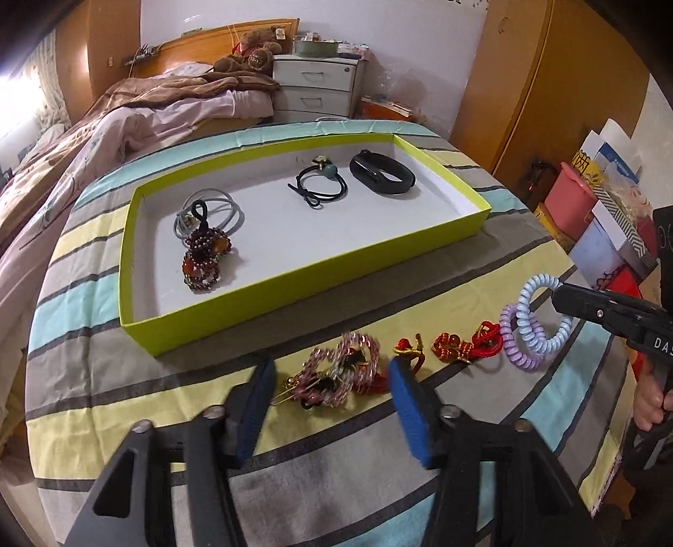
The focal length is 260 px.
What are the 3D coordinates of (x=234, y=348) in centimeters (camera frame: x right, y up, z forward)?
(-5.3, -2.9, 13.1)

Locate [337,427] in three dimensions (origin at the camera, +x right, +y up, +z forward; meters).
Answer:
(0.002, -0.065, 0.115)

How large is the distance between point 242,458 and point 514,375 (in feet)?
0.55

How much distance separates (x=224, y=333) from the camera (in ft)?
0.44

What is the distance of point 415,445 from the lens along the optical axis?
73mm

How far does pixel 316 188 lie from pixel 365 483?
0.22m

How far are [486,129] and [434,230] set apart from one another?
1.07m

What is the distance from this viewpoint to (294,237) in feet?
0.59

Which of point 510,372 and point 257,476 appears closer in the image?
point 257,476

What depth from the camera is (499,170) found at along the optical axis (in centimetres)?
74.2

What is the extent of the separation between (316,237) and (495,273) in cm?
15.2

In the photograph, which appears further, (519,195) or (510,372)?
(519,195)

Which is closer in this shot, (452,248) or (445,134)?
(452,248)

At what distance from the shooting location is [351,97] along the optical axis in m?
0.94

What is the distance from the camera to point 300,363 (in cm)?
13.2

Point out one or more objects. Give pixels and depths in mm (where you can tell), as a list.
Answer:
- green tray [294, 290]: 137 mm
- striped cloth [345, 483]: 99 mm
- black hair tie [319, 185]
- pink beaded bracelet [336, 376]
- black wristband [382, 172]
- purple coil band [510, 342]

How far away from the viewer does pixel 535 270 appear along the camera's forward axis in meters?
0.20

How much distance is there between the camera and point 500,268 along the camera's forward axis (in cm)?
19.4
